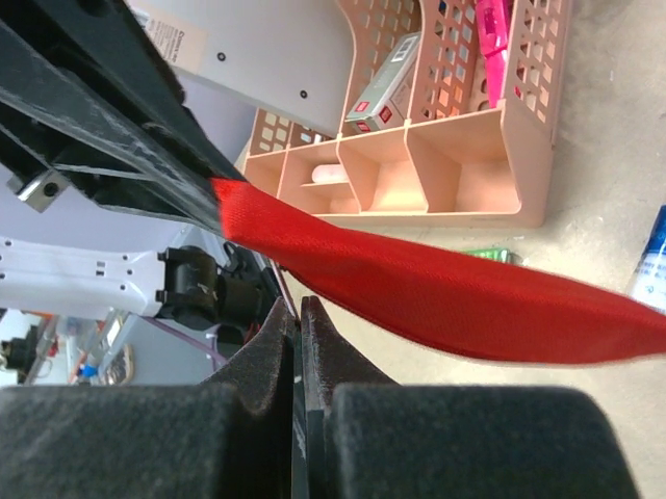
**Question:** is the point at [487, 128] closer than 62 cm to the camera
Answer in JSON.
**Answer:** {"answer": true}

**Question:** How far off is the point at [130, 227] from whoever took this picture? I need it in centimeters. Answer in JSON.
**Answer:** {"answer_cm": 78.7}

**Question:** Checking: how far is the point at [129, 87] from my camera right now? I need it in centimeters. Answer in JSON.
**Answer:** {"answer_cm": 12.6}

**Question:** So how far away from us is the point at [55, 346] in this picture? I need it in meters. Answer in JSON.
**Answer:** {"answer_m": 1.475}

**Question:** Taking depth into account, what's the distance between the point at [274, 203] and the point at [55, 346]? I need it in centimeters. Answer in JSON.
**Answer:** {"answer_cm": 167.1}

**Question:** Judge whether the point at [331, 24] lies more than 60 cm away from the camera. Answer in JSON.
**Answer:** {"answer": false}

